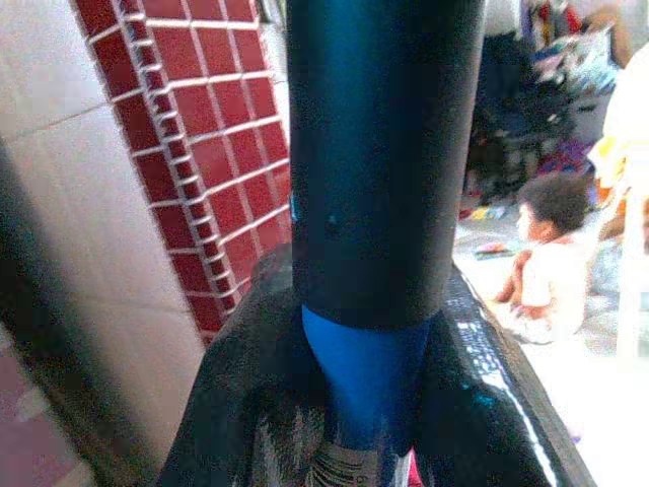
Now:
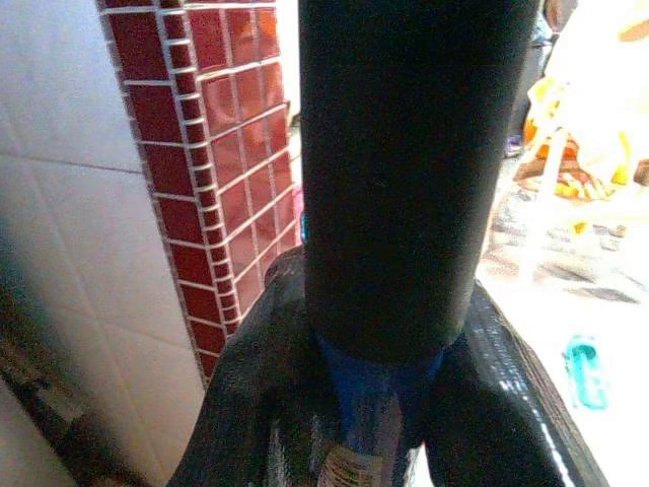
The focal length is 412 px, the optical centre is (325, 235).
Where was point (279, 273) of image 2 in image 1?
on the gripper
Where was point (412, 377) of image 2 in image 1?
on the gripper
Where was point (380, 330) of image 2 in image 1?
on the gripper
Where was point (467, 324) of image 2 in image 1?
on the gripper
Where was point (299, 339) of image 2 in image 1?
on the gripper
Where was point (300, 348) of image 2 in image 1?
on the gripper
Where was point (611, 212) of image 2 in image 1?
out of view
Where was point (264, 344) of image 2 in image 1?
on the gripper
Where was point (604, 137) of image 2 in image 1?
out of view
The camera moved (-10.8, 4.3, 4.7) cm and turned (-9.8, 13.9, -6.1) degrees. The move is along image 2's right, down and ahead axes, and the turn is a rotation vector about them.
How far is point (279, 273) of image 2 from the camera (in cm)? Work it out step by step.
In image 1: it moves with the camera, so can't triangulate
Depth ≈ 7.6 cm
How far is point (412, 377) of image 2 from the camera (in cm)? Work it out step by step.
In image 1: it moves with the camera, so can't triangulate
Depth ≈ 6.0 cm
